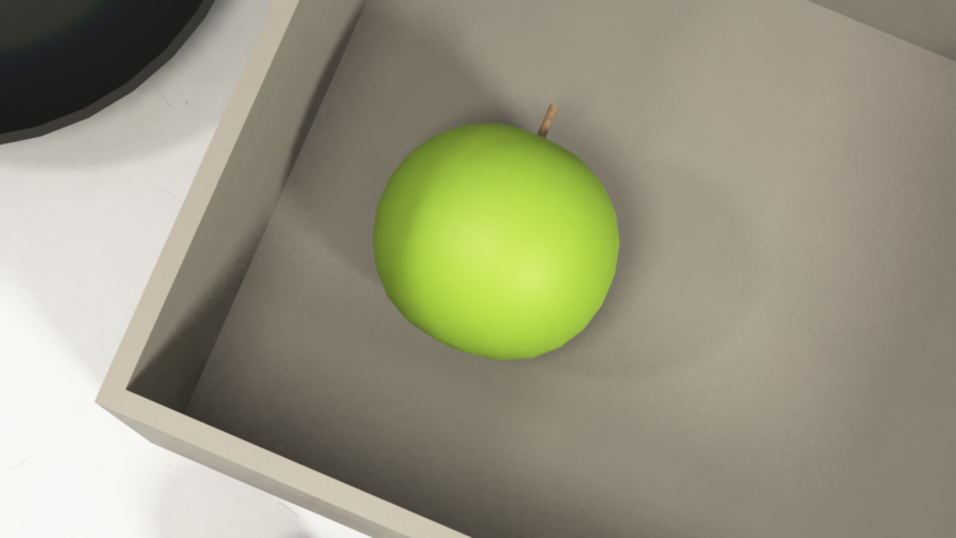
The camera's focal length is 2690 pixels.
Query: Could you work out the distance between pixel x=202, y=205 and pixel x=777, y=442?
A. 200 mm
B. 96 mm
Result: A
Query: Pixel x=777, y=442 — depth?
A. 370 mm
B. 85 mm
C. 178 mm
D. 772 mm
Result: D
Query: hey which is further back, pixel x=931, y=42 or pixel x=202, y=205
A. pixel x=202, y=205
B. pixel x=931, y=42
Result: B
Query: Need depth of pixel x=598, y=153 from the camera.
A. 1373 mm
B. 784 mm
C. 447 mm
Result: B
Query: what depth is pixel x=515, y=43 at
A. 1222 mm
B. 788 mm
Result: B
